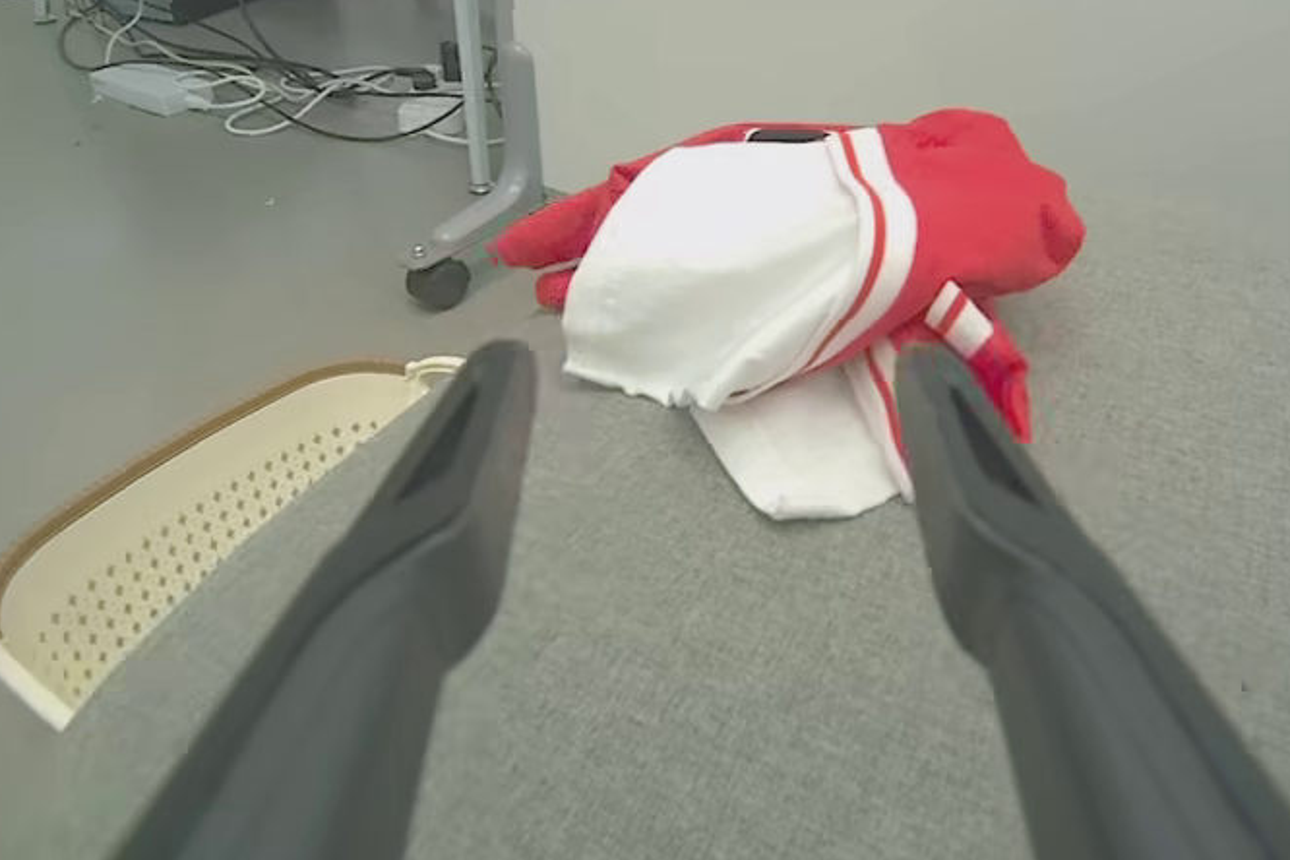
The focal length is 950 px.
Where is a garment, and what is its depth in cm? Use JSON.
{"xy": [785, 254], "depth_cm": 28.4}
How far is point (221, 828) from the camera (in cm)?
5.6
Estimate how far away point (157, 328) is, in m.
1.007
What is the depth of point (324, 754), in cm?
6.1
